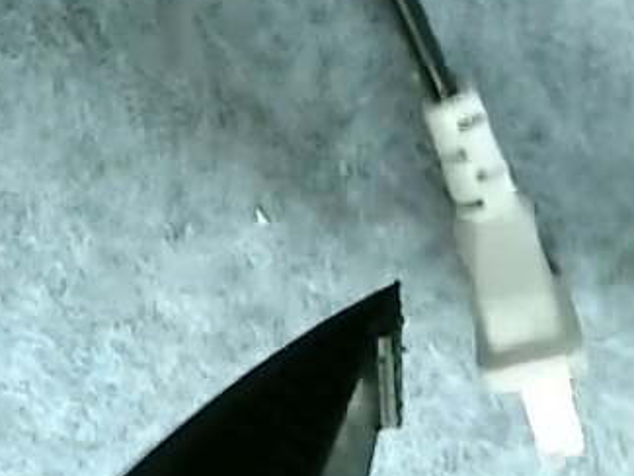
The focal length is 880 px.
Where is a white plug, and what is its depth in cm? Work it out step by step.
Position in the image: (529, 352)
Edges: (469, 284), (551, 267)
Size in the image = √((551 - 469)² + (284 - 267)²) = 84 px
Physical size ≈ 1.2 cm
Distance from the camera = focal length · physical size / size in the image = 880 · 1.2 / 84 = 12.6 cm
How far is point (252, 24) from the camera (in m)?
0.12
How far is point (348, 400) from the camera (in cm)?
10.5
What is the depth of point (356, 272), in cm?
14.2
